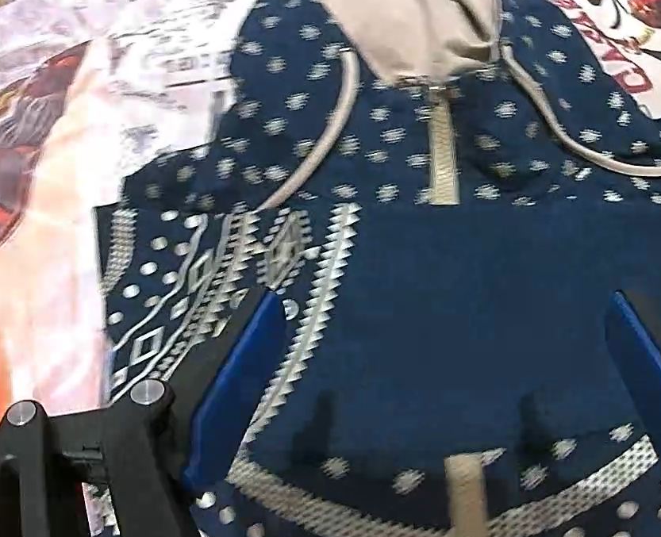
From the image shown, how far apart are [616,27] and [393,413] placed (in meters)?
0.364

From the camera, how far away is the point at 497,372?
226mm

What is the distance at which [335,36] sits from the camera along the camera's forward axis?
29.0 centimetres

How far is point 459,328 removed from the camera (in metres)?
0.241

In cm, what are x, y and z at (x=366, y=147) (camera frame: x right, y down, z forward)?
(2.1, -7.3, 28.9)

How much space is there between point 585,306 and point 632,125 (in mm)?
130

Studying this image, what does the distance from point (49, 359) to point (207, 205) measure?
0.152 meters

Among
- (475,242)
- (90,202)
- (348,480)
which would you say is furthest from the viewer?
(90,202)

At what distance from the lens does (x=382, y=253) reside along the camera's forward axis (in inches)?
10.47

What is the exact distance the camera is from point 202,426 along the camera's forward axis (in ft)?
0.263

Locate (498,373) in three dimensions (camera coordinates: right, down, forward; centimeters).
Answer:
(7.9, 5.4, 22.6)

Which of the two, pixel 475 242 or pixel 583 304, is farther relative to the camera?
pixel 475 242

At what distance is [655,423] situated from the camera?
3.00 inches

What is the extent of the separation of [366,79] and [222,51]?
10.7 cm

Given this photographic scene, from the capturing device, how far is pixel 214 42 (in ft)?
1.034

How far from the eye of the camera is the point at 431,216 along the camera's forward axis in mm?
268

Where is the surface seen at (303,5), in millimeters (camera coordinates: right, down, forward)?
(-25, -176, 298)

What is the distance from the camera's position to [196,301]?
0.288m

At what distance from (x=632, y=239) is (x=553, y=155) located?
0.234 feet

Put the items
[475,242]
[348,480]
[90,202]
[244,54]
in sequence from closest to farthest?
[348,480]
[475,242]
[244,54]
[90,202]

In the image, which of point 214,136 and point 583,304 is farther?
point 214,136

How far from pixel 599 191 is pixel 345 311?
0.167 m
